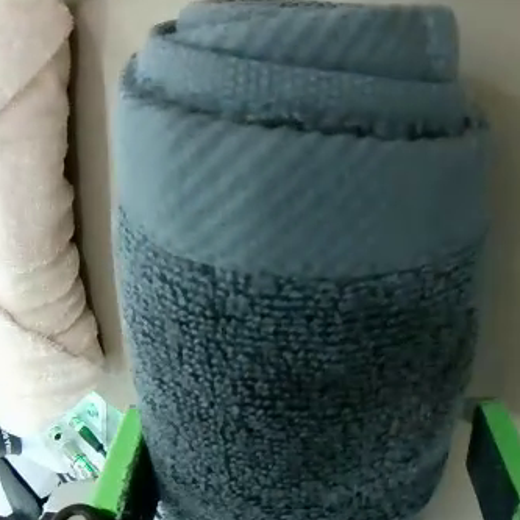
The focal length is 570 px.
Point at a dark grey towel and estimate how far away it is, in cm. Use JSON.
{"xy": [300, 277], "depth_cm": 8.6}
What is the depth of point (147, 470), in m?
0.12
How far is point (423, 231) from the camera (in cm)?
9.0
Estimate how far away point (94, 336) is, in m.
0.27
